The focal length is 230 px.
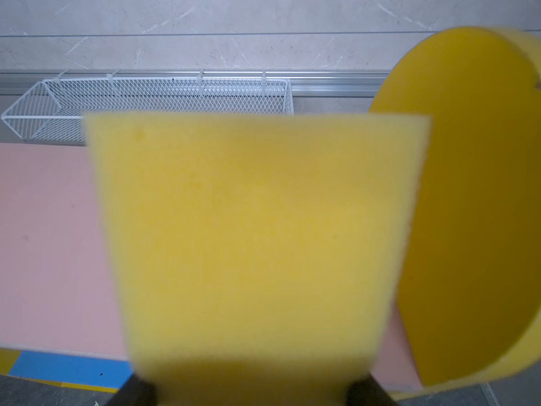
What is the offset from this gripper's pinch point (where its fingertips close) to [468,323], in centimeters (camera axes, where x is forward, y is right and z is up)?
(1.4, 9.6, 0.1)

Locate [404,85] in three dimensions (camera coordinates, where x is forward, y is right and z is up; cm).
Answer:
(16.7, 9.3, 7.7)

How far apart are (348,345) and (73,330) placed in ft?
0.57

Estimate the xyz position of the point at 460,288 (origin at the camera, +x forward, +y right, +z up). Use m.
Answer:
(0.114, 0.088, -0.038)

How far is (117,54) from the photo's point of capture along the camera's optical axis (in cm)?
36.3

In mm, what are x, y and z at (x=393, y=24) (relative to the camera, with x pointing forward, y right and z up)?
(349, 178, 244)

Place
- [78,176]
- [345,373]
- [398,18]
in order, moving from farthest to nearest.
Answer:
[398,18] > [78,176] > [345,373]

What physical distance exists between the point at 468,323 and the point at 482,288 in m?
0.02

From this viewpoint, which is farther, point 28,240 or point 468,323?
point 28,240

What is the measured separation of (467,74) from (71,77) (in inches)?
20.30

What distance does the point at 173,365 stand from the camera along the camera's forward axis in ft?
0.20

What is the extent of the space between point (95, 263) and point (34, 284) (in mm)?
42

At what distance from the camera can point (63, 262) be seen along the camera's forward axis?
6.59 inches

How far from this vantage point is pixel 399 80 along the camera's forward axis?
0.571ft

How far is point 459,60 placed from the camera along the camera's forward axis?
122mm

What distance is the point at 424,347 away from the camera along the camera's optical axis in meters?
0.13

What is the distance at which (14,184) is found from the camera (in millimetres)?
217

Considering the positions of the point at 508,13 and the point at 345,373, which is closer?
the point at 345,373

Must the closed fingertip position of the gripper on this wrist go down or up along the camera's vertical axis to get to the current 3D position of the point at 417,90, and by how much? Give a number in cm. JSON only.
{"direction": "up", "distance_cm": 11.8}

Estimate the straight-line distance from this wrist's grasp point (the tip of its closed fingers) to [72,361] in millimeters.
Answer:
440

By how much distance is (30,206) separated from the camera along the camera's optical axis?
0.658 feet

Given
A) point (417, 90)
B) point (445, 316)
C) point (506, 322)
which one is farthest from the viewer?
point (417, 90)

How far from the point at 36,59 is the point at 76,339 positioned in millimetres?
482

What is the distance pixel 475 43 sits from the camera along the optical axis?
0.11 metres

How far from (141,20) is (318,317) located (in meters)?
0.45

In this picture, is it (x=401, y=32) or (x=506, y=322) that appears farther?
(x=401, y=32)

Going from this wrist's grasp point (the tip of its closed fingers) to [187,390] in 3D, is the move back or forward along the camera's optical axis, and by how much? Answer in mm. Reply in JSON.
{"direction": "back", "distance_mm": 30}
